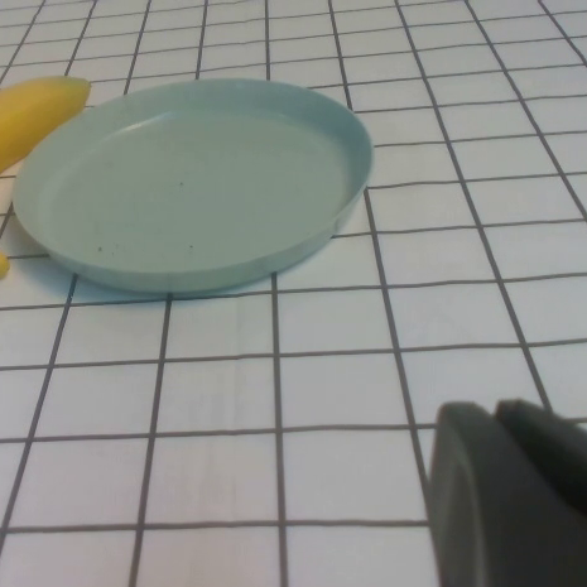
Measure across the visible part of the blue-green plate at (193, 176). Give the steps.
True size ≈ 18.1 cm
Edges: (20, 224), (372, 149)
Apparent size = √((372 - 20)² + (224 - 149)²) = 360 px
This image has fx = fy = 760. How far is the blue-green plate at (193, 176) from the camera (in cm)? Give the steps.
Distance = focal length × true size / apparent size = 760 × 18.1 / 360 = 38.2 cm
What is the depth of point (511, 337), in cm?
30.5
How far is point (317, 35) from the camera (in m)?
0.539
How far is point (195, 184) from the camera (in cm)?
41.0
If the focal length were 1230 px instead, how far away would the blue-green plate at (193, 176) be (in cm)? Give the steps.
Distance = focal length × true size / apparent size = 1230 × 18.1 / 360 = 61.8 cm
